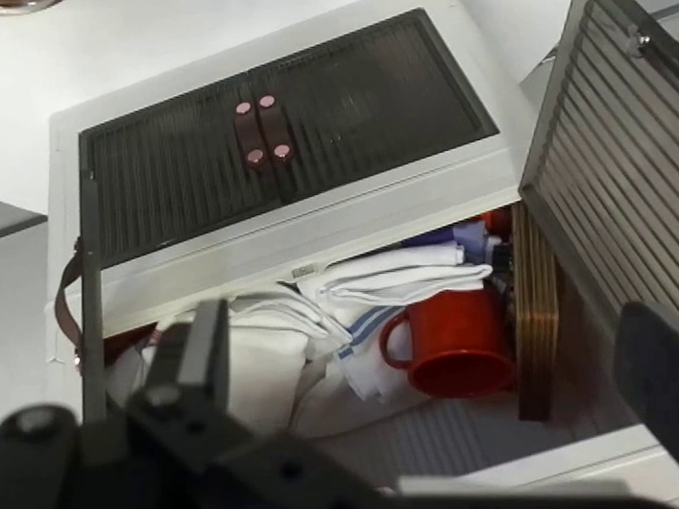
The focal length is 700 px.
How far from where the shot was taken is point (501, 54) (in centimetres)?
86.9

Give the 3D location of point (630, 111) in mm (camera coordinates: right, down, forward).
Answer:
(161, -80, 406)

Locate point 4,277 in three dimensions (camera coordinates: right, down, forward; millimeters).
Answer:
(-526, 36, 1068)

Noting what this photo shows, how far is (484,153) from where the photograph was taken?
1.960ft

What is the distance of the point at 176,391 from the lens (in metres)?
0.12

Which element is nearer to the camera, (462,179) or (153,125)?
(462,179)

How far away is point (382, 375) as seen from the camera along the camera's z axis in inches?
26.39

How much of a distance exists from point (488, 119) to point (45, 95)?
47.6 cm

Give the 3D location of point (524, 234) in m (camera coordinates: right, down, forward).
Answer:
(0.143, -0.015, 0.561)

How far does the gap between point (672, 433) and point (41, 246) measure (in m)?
1.09

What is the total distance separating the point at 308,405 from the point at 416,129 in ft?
0.97

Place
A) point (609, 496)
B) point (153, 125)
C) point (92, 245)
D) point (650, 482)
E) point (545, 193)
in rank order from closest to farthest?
point (609, 496) → point (650, 482) → point (545, 193) → point (92, 245) → point (153, 125)

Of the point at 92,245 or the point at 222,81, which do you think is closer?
the point at 92,245

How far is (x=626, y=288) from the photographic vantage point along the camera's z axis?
467 millimetres

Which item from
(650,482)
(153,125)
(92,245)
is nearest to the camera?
(650,482)

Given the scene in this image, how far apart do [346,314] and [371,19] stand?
0.32 meters

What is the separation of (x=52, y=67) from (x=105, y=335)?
0.32 meters

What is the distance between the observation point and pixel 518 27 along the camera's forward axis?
84.6 centimetres

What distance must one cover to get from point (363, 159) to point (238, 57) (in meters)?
0.23

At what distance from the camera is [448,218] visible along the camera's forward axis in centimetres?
57.7

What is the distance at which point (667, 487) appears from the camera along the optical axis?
422 millimetres

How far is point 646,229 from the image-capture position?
16.82 inches

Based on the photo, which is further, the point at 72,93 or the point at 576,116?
the point at 72,93
